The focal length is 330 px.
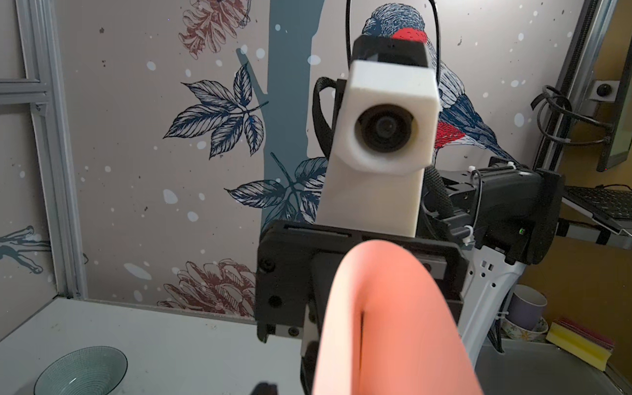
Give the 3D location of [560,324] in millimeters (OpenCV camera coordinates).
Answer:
(630, 306, 791)

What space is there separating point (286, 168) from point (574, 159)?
2.082ft

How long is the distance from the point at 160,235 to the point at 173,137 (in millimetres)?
219

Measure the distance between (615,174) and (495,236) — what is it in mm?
572

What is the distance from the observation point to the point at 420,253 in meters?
0.158

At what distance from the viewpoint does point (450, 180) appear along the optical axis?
0.336m

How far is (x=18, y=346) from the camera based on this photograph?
2.099ft

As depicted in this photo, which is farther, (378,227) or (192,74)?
(192,74)

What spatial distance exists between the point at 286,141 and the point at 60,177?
18.85 inches

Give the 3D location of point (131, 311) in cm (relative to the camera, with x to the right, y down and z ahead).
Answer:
(-40.2, 23.6, 75.6)

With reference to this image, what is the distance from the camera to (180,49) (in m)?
0.666

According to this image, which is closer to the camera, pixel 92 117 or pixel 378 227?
pixel 378 227

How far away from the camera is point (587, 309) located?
2.785ft

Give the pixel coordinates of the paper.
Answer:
(392, 369)

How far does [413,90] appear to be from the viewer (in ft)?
0.343

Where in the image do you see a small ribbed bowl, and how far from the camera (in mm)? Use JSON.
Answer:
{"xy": [83, 382], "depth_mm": 557}

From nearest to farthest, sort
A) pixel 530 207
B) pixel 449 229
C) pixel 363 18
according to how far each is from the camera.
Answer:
pixel 449 229 < pixel 530 207 < pixel 363 18

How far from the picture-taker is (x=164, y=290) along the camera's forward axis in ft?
2.738

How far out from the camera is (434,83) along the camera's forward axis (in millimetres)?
108
